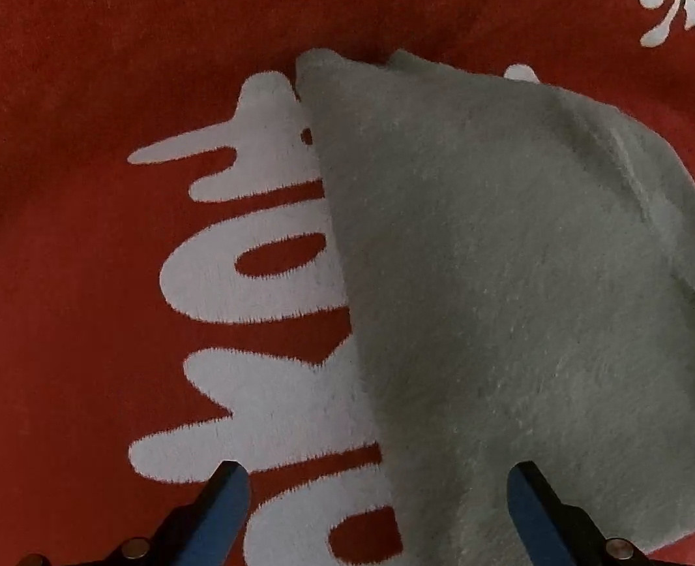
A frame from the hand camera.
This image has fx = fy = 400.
- Depth ordering question: the small grey fleece garment located at column 517, row 305 in front of the surface at column 124, row 106 relative to the camera? (Y/N)
- Y
- Need depth of the surface at column 410, row 491 from the camera. (in cm) Answer in a sentence.
- Its depth is about 12.1 centimetres.
- What's the z-distance of the surface at column 301, row 391 from the camera? (in cm) Tell me briefly.
- About 16.1 centimetres.
- nearer the camera? the surface at column 294, row 369 or the surface at column 310, row 47
Answer in a sentence.
- The nearer one is the surface at column 294, row 369.
- Checking: how far is the surface at column 394, row 61 from my camera right now? (in cm) Tell me briefly.
- About 22.4 centimetres.
- From this vantage point, how far off is the surface at column 132, row 119? (in cm) Tell me briefly.
- Around 21.0 centimetres.
- Quick check: how far is the small grey fleece garment located at column 517, row 305 from the surface at column 294, row 369? (in cm) Tell me briefly.
- 9.4 centimetres or so.
- Could you work out the distance between the surface at column 301, row 391 and the surface at column 310, row 47? (in cm) Tell me briefly.
- About 19.2 centimetres, straight-line.
